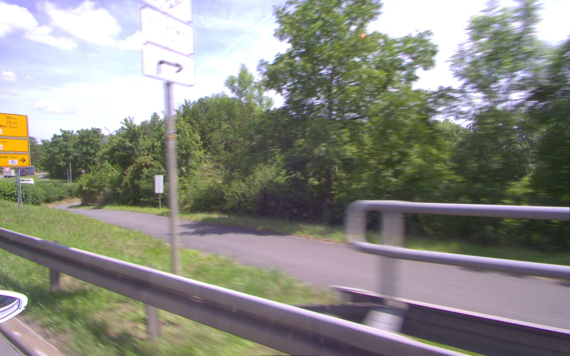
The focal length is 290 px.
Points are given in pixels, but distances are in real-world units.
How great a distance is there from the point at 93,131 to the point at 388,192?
265 feet

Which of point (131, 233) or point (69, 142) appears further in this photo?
point (69, 142)

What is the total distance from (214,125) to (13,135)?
2513 cm

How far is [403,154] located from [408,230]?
7.23ft

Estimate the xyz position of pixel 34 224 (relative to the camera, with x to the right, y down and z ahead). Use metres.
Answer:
(-7.80, 1.23, 9.08)

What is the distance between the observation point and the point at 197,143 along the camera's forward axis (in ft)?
63.2

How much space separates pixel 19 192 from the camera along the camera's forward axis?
28204 millimetres

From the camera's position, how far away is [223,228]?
28.4 feet

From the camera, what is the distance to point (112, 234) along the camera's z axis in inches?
286

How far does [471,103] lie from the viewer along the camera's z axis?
24.3 feet

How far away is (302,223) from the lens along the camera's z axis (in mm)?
9202

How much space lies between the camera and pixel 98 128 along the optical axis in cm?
7294

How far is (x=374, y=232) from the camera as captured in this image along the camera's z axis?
7.70 m

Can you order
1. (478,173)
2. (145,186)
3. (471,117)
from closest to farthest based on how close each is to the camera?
(478,173) < (471,117) < (145,186)

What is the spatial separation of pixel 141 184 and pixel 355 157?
14.7 m

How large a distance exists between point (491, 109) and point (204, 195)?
11.4m

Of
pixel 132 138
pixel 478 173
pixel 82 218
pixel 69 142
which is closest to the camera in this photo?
pixel 478 173

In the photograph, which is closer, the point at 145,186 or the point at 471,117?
the point at 471,117

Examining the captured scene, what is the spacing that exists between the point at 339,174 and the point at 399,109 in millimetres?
5071

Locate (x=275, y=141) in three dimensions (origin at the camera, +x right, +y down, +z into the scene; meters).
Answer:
(-0.33, -1.33, 9.66)

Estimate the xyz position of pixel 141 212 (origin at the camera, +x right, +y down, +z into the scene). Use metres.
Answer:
(-7.28, 1.42, 14.72)

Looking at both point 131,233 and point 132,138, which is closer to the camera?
point 131,233

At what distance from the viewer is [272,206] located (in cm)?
1112
